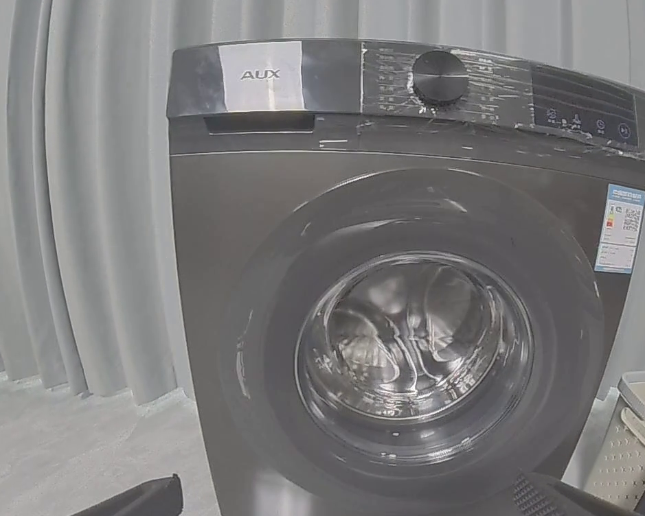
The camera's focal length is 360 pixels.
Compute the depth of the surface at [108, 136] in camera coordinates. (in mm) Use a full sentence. Seen from the camera, the surface at [108, 136] lies at a depth of 867mm.
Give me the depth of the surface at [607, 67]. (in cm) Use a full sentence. In camera coordinates, the surface at [607, 67] has a depth of 78.7cm.
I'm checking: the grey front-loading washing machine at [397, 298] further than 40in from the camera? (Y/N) N
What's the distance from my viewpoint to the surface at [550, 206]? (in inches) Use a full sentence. The estimated depth of the surface at [550, 206] from the camera is 14.3in.
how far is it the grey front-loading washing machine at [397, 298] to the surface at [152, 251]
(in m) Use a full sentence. The estimated distance from the surface at [152, 251] to the grey front-loading washing machine at [397, 298] is 0.818m.
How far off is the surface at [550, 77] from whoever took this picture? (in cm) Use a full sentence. The surface at [550, 77] is at a depth of 33.7cm.
